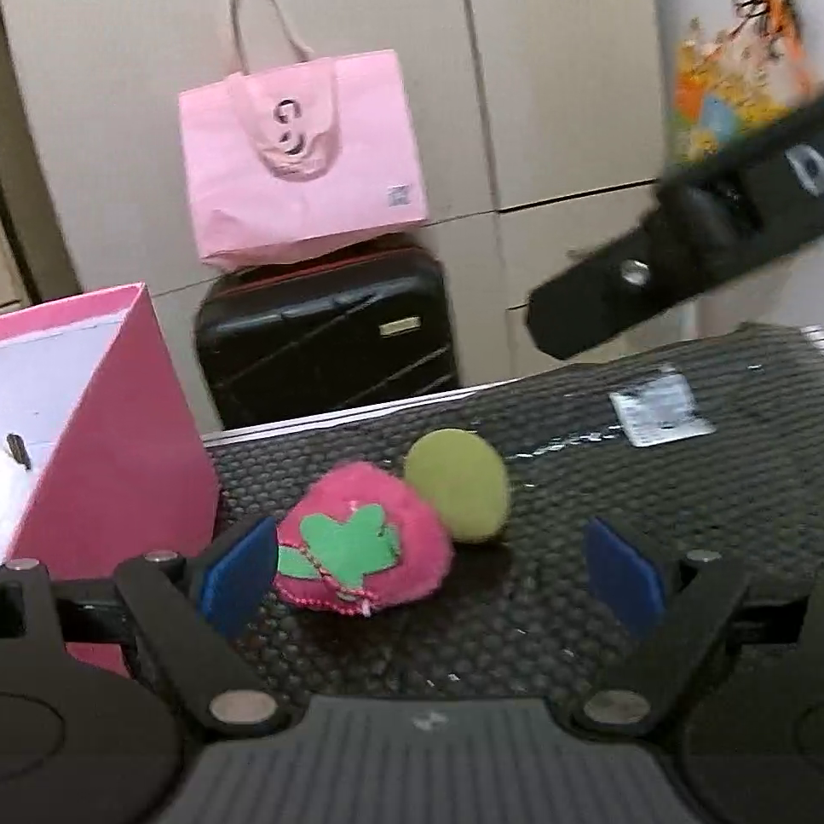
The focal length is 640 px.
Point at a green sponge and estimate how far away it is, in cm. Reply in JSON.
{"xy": [458, 484], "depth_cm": 23.8}
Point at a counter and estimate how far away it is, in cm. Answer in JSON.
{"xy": [802, 480], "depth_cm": 24.4}
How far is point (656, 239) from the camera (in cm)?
11.2
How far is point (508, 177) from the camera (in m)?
1.02
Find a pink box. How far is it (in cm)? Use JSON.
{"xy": [137, 437], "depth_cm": 20.6}
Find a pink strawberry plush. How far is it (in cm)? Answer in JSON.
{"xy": [365, 545], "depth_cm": 21.2}
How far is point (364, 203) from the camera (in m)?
0.82
